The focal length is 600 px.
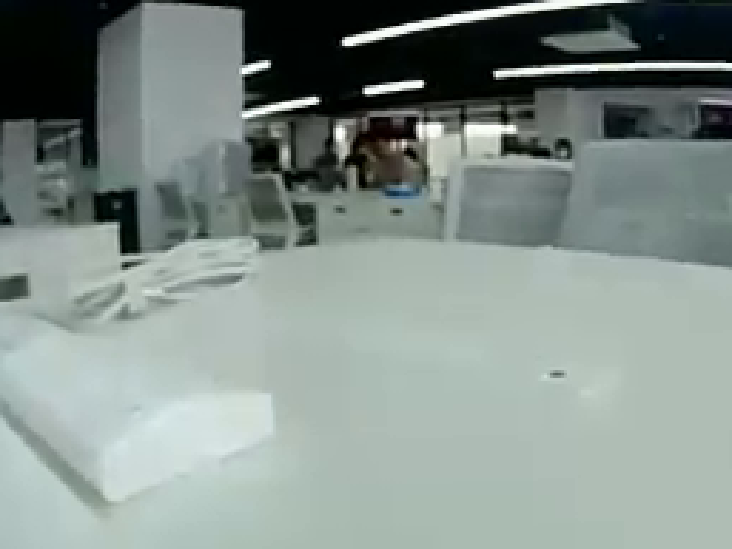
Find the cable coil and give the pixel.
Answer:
[180,268]

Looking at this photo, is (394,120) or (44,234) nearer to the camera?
(44,234)

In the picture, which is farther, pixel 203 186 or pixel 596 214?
pixel 203 186

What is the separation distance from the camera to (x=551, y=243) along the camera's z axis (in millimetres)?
1936

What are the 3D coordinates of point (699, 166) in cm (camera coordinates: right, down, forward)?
(57.4, -20.4, 92.6)

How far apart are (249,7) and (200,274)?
5.326 metres

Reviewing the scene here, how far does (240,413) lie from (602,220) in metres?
1.001

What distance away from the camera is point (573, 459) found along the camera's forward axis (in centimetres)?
24.4

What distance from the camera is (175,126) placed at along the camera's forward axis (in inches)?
188.15

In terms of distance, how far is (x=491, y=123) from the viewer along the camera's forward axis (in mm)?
5126

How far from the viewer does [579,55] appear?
4.894 meters

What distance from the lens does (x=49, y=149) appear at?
525.6cm

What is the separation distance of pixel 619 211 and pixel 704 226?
0.198m

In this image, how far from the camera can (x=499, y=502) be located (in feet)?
0.703

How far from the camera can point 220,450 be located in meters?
0.251

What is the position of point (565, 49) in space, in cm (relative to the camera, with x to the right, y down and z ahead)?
(171.2, -203.0, 486.5)

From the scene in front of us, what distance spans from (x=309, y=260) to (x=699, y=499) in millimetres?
730

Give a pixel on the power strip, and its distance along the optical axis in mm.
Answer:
[129,419], 232 mm

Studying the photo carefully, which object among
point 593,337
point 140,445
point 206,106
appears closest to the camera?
point 140,445
